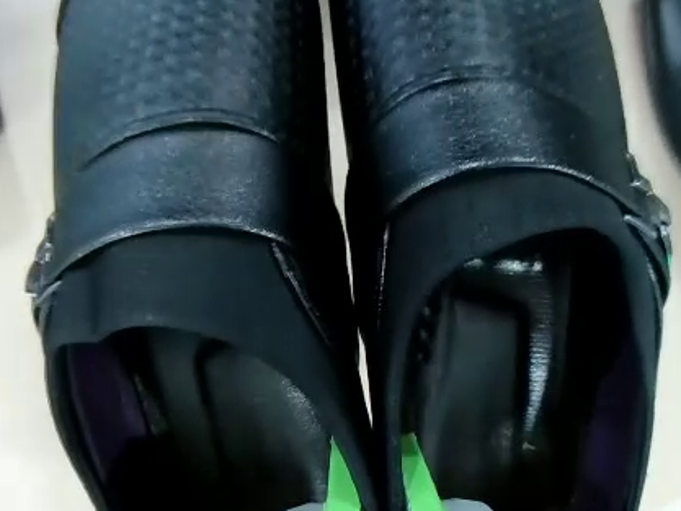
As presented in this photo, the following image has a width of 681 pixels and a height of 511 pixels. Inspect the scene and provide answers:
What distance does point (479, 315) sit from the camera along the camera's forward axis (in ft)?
0.458

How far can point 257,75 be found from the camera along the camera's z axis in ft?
0.418

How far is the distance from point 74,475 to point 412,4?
32.6 centimetres

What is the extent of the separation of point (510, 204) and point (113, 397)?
0.095m

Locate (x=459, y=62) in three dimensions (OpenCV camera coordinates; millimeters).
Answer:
(25, -42, 122)

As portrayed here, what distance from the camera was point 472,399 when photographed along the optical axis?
0.144 m

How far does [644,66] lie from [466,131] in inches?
12.18

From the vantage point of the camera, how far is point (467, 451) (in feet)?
0.475

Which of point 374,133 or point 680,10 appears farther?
point 680,10

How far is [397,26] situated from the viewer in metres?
0.130

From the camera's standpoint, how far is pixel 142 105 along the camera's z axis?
0.122 metres

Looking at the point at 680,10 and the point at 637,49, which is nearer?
the point at 680,10

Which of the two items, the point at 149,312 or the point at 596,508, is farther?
the point at 596,508

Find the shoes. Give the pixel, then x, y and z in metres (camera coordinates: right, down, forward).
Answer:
(409, 129), at (0.014, -0.026, 0.121)

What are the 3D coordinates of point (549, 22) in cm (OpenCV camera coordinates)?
(4.8, -5.6, 12.6)

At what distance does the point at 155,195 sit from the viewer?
0.363 feet

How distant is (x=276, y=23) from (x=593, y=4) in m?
0.080

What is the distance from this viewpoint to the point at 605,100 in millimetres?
125
